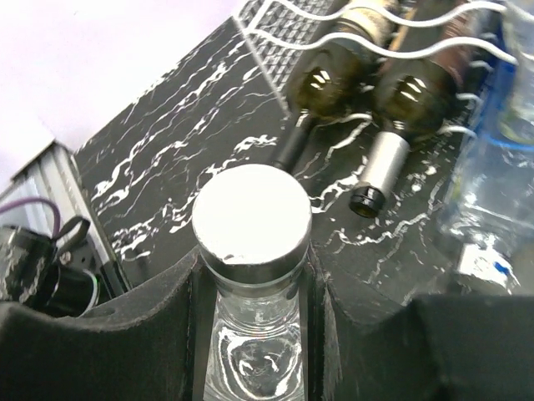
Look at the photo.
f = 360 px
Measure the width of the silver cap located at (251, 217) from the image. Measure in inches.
1.3 inches

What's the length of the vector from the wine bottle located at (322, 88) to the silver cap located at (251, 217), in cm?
27.9 centimeters

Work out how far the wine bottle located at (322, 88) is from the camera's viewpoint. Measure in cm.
34.8 centimeters

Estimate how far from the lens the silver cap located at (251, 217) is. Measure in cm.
9.8 centimeters

